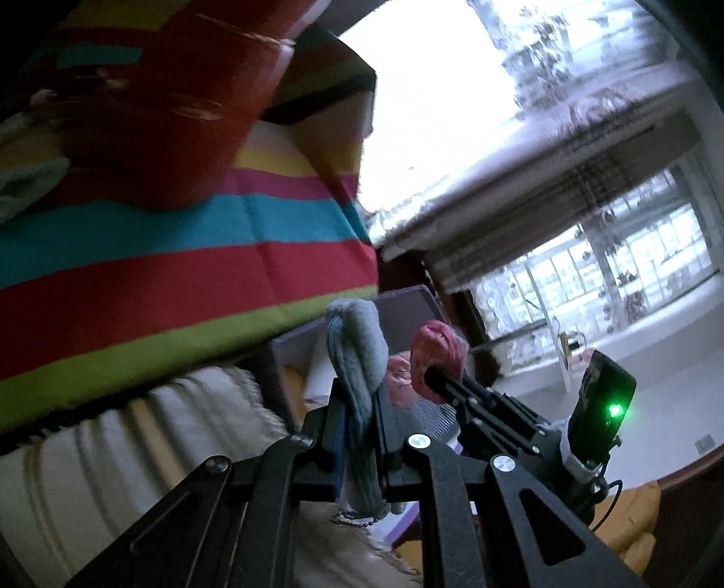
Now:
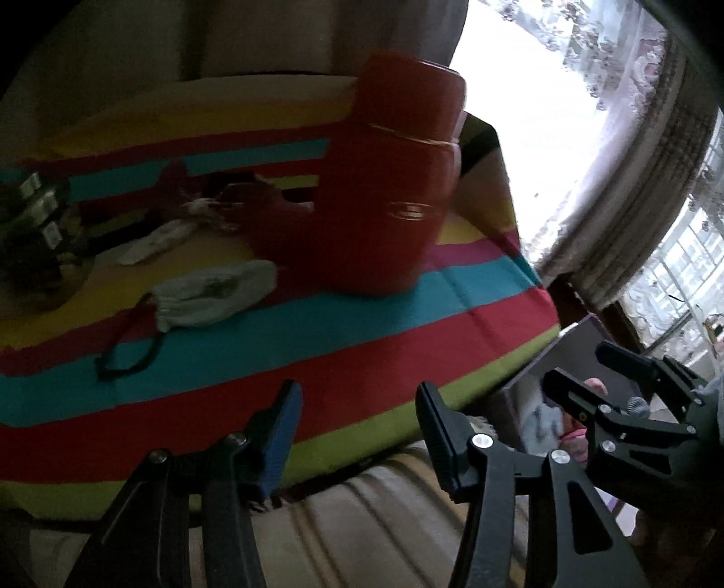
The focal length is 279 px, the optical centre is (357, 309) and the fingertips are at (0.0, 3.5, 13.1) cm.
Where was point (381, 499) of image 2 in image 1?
[97, 452]
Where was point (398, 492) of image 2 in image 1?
[115, 447]
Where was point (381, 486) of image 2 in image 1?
[100, 437]
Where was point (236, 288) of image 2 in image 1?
[29, 187]
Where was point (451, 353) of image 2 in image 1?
[219, 287]
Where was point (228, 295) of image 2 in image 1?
[24, 194]
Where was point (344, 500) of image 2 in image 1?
[66, 447]
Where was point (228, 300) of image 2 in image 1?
[20, 199]
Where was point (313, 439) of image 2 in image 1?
[52, 364]
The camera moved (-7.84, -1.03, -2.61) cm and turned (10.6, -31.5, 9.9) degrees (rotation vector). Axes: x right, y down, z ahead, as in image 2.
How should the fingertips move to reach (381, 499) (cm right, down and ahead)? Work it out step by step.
Same point in image 1: (97, 452)
Lens distortion: too large to triangulate
Depth by eye ≈ 14.4 cm
Right of the camera ≈ 1.5 cm
Down from the camera ≈ 11.8 cm
Offset = (right, down, depth) - fingertips = (1.5, 11.8, 14.4) - (0.0, 3.5, 13.1) = (1.5, 8.3, 1.3) cm
Between the fingers? no
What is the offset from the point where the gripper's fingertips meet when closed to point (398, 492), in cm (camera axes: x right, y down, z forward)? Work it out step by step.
Same point in image 1: (115, 447)
Lens distortion: too large to triangulate
Depth by eye ≈ 14.9 cm
Right of the camera ≈ 2.6 cm
Down from the camera ≈ 11.7 cm
Offset = (right, down, depth) - fingertips = (2.6, 11.7, 14.9) - (0.0, 3.5, 13.1) = (2.6, 8.2, 1.8) cm
Between the fingers? no
